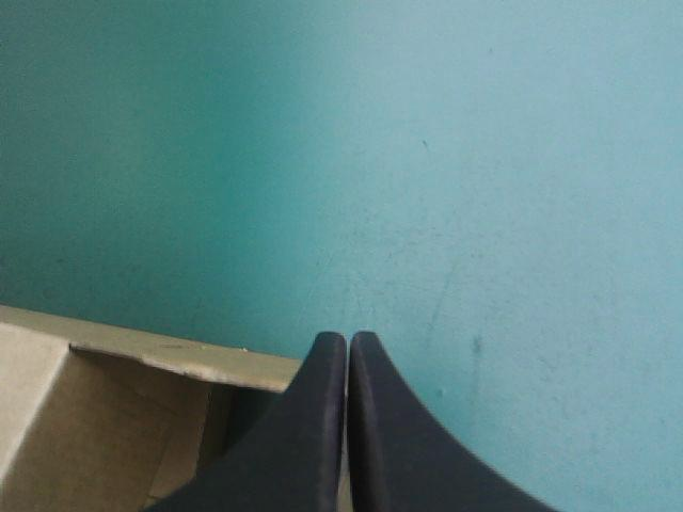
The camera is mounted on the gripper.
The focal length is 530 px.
The range from the camera to the spot at pixel x=601, y=271 is 34.5 centimetres.
The depth at the spot at pixel x=639, y=106 is 37.3 centimetres.
In camera coordinates, the spot at pixel x=290, y=111 has a depth of 41.1 centimetres.
Looking through the camera, the spot at pixel x=109, y=76 is about 44.4 centimetres away.
